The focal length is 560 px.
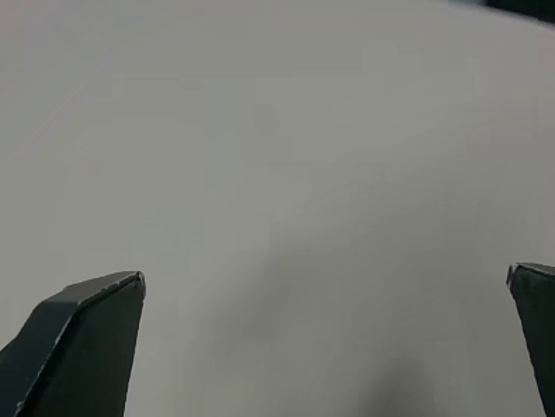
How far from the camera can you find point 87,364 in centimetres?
7.3

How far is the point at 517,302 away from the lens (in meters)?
0.101

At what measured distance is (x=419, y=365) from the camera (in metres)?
0.131

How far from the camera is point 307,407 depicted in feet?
0.446

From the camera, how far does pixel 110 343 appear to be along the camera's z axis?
8.3 cm

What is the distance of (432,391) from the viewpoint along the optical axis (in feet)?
0.412

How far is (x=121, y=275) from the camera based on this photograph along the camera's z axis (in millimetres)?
97
